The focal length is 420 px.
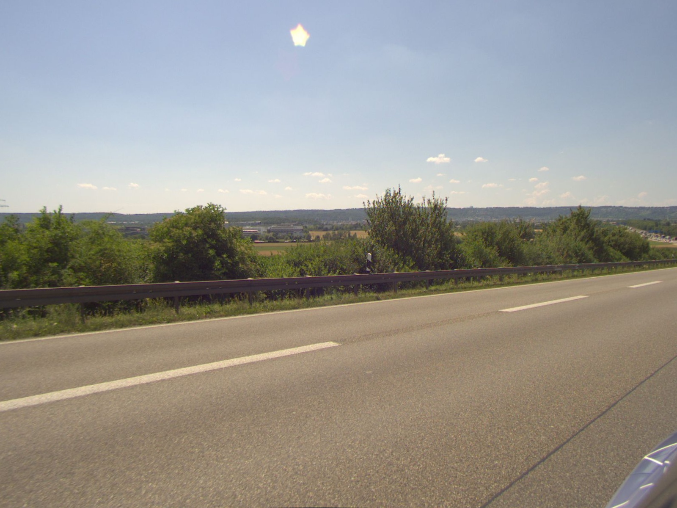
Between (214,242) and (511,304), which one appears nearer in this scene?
(511,304)

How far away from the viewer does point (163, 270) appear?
38.8 ft

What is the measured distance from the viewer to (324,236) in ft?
60.8

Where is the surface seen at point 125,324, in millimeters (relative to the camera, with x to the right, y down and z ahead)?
(-4206, 1330, 8120)

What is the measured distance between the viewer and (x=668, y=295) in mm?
14940

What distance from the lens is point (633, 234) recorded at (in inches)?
2013

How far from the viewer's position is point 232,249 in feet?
44.9

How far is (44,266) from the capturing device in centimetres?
1095

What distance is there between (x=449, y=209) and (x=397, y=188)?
4380 millimetres

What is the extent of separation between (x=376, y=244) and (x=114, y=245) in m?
11.3

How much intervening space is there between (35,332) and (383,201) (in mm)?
18605

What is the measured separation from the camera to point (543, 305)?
1188cm

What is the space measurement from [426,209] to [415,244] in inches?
153

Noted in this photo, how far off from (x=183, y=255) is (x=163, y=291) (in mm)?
3115

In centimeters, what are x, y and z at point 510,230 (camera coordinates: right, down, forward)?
(1262, -167, 3151)

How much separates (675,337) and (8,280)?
1446cm

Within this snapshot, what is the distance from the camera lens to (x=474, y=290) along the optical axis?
16055mm

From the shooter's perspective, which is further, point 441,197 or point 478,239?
point 478,239

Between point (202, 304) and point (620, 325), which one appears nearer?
point (620, 325)

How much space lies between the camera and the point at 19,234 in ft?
36.2

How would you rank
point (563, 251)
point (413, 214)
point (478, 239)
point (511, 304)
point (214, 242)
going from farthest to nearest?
point (563, 251) → point (478, 239) → point (413, 214) → point (214, 242) → point (511, 304)

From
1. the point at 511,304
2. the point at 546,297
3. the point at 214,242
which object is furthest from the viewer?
the point at 546,297

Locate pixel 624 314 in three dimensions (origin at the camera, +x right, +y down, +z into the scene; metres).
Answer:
(6.76, 1.37, 10.27)
